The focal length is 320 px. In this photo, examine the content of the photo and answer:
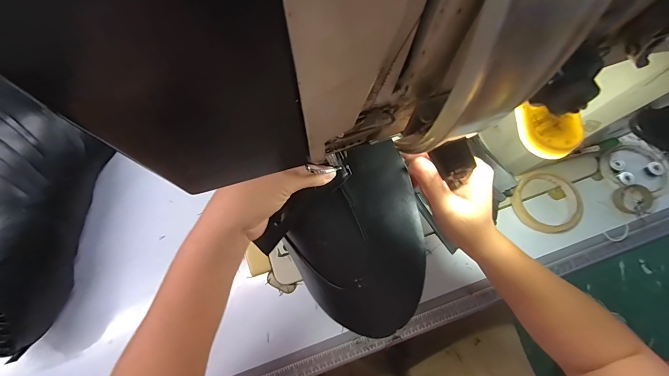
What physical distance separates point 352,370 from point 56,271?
44.7cm

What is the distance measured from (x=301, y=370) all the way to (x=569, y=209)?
428mm

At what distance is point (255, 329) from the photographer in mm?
409

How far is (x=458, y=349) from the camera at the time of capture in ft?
1.680

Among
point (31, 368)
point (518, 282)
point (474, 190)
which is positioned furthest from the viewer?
point (31, 368)

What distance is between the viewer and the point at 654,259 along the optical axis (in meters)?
1.118

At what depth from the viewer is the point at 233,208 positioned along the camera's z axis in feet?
0.794

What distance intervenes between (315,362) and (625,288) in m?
1.239

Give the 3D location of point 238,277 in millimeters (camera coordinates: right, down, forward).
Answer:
(-133, 124, 438)

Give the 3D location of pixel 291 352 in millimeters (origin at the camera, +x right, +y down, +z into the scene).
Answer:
(-55, 210, 403)

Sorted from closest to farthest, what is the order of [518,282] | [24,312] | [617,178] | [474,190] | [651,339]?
[474,190] → [518,282] → [24,312] → [617,178] → [651,339]

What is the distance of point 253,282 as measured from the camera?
434 mm

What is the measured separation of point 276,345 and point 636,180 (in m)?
0.564

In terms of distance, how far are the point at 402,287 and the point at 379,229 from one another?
5.2 cm

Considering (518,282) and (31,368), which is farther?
(31,368)

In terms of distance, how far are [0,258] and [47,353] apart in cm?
15.4

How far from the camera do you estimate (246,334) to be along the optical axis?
1.322 feet

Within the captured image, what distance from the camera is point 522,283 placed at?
0.998 feet

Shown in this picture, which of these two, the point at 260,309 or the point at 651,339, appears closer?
the point at 260,309

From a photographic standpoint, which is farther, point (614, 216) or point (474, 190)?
point (614, 216)

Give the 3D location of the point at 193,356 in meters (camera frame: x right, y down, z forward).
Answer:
(-0.121, 0.144, 0.271)

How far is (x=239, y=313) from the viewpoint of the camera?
413mm

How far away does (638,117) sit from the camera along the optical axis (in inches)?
10.53
